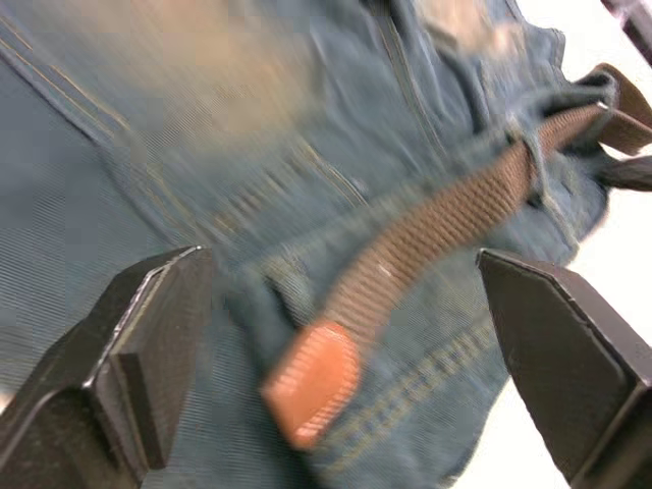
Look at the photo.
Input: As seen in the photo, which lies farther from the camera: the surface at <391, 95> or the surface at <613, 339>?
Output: The surface at <391, 95>.
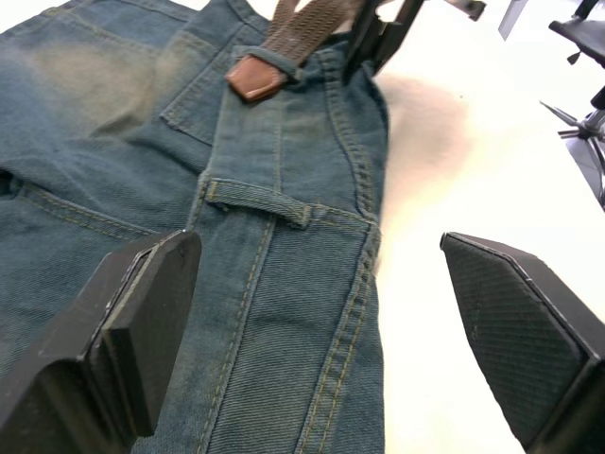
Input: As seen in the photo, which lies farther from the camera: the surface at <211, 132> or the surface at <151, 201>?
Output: The surface at <211, 132>.
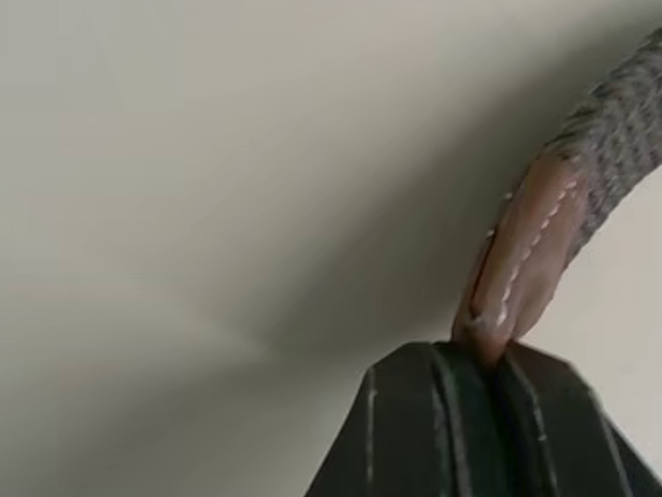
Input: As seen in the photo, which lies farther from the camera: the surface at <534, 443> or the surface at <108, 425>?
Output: The surface at <108, 425>.
